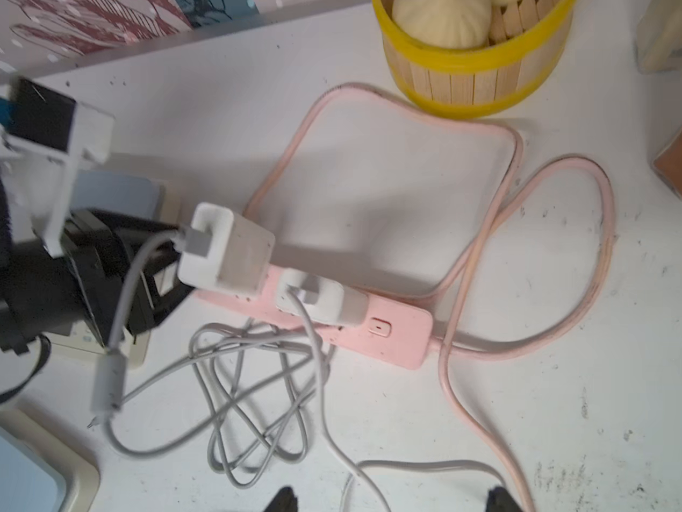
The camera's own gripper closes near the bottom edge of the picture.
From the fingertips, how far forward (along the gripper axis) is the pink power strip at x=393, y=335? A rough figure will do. about 7 in
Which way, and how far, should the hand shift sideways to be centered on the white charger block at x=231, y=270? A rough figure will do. 4 in to the left
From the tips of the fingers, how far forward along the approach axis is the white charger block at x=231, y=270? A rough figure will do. about 7 in
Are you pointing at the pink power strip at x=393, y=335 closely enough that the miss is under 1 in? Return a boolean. false
